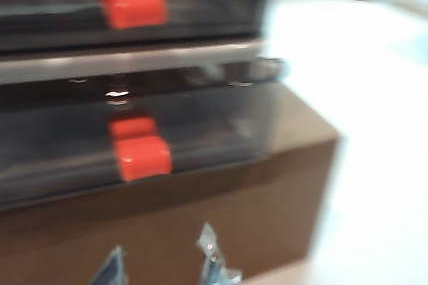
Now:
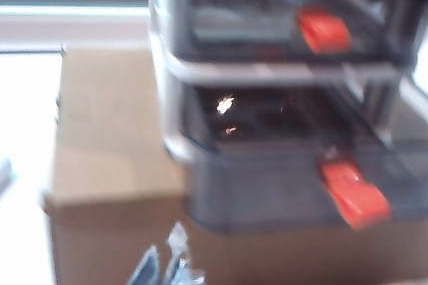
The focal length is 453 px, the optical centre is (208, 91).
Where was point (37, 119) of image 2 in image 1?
out of view
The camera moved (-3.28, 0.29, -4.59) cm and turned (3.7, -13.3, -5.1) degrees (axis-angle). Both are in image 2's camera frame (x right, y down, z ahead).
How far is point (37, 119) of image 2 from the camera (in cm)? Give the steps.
Match in image 1: out of view, so can't triangulate
Depth ≈ 43.3 cm
